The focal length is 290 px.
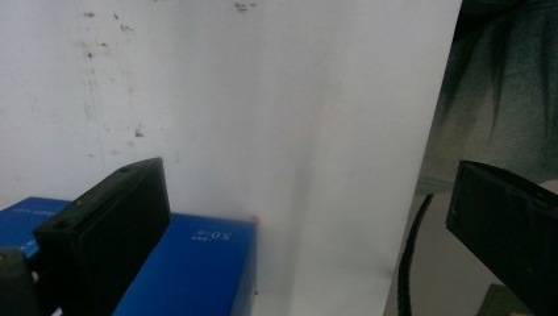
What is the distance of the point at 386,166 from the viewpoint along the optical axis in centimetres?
25.3

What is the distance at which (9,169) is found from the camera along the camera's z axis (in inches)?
11.39

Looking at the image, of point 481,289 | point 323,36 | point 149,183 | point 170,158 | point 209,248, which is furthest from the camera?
point 481,289

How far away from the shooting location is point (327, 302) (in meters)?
0.31

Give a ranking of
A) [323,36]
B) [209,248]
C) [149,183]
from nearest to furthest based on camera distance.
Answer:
[149,183] < [323,36] < [209,248]

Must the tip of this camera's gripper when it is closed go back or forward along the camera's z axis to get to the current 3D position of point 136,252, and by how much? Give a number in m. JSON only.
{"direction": "back", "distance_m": 0.037}

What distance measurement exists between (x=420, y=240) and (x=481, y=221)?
107.2 centimetres

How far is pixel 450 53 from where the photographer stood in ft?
1.24

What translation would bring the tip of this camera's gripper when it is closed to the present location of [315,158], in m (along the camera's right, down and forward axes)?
(0.022, -0.007, 0.142)

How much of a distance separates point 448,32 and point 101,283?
10.04 inches

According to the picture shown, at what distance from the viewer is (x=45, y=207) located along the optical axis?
28.0cm

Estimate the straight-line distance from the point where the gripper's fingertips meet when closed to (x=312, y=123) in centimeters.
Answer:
13.8

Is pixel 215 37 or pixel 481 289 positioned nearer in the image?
pixel 215 37

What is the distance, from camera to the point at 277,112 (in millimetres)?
245

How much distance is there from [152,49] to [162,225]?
0.644 ft

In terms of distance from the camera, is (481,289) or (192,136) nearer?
(192,136)

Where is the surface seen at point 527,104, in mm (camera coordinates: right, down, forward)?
(282, -61, 322)

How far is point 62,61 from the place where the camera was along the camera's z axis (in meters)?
0.25

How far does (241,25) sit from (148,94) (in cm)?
10.1

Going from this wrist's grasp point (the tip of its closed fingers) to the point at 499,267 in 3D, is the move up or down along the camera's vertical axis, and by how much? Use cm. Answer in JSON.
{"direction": "down", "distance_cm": 2.1}

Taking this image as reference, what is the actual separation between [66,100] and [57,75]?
0.073 ft

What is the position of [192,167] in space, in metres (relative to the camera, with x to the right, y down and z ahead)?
(-0.082, 0.009, 0.270)

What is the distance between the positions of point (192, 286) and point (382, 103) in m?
0.20

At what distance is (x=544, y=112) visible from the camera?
318 mm

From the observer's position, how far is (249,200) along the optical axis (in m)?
0.28

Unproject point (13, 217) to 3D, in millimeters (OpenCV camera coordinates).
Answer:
(-245, 55, 262)

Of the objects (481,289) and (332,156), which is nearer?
(332,156)
